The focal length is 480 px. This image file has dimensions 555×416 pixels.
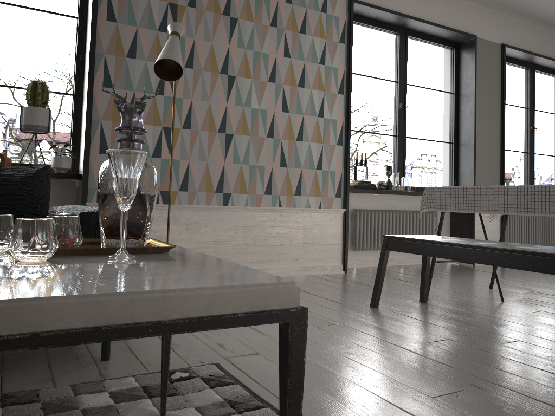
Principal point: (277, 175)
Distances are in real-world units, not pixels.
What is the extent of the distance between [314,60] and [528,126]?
11.6 feet

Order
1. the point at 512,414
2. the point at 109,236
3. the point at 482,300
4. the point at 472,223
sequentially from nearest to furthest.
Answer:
the point at 109,236 < the point at 512,414 < the point at 482,300 < the point at 472,223

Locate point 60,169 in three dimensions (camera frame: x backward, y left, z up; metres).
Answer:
(-3.30, 1.49, 0.04)

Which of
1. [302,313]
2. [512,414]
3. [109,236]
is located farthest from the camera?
[512,414]

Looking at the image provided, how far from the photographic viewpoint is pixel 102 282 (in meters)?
0.73

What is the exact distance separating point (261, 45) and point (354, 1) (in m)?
1.15

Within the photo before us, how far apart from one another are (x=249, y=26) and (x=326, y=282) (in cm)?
225

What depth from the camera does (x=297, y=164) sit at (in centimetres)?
428

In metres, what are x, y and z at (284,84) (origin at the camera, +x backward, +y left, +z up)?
(-4.24, -0.06, 0.80)

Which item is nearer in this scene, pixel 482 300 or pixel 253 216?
pixel 482 300

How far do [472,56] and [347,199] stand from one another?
2.45 m

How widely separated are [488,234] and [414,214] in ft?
3.32

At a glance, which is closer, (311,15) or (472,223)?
(311,15)

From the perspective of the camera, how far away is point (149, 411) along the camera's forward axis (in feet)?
4.60

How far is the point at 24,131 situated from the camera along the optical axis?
322 cm

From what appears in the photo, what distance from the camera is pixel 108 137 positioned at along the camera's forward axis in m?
3.49

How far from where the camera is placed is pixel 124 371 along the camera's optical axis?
1764 mm

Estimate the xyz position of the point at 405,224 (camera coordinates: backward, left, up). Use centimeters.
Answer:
(-513, -137, -53)

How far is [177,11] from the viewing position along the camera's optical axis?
3.78m

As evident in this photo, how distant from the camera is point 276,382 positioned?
5.59 feet

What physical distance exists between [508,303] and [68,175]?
3.17 m

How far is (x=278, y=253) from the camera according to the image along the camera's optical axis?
415 centimetres

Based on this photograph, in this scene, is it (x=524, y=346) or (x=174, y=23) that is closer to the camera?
(x=524, y=346)
